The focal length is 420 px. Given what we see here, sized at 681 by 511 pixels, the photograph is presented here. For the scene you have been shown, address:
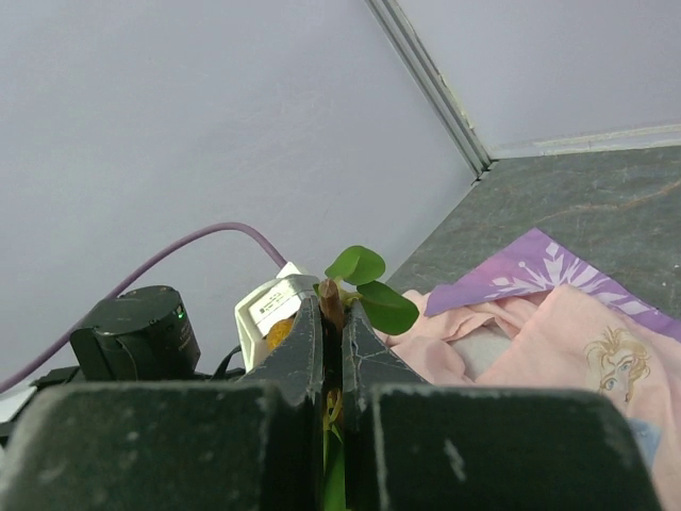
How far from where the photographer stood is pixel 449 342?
505 millimetres

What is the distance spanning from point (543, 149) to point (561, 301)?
412 millimetres

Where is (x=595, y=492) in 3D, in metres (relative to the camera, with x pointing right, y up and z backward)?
(0.018, -0.017, -0.029)

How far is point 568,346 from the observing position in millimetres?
384

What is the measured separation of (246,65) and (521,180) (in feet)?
1.614

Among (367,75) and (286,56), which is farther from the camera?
(367,75)

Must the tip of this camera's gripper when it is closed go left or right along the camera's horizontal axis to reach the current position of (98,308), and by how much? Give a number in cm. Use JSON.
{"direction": "left", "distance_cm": 15.8}

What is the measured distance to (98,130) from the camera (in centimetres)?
59.8

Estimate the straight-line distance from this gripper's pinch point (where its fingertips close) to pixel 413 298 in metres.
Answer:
0.469

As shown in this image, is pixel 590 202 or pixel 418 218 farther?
pixel 418 218

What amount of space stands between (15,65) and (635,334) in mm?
775

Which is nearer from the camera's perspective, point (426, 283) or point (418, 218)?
point (426, 283)

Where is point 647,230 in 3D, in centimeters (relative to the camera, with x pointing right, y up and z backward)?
(34.3, 2.9, -45.8)

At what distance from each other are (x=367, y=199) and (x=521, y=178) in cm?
27.2

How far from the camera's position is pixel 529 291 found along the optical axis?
45.8cm

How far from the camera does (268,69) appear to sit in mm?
679

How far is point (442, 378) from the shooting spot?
41.4 centimetres

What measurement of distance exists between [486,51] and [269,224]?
0.458 meters

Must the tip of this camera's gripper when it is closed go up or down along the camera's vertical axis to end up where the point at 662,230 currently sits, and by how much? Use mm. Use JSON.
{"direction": "up", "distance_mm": 45}

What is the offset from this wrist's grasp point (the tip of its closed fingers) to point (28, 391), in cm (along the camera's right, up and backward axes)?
(-23.5, -8.5, -16.3)

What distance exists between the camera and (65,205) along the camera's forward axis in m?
0.596

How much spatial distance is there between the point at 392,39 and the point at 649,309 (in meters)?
0.608

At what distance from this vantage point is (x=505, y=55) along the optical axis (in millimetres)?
649

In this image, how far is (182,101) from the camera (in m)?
0.636

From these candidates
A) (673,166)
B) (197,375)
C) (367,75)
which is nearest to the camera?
(197,375)

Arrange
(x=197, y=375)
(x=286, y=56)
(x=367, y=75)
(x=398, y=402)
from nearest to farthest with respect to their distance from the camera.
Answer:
(x=398, y=402) → (x=197, y=375) → (x=286, y=56) → (x=367, y=75)

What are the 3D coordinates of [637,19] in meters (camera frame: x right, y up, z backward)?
(0.349, 0.278, -0.483)
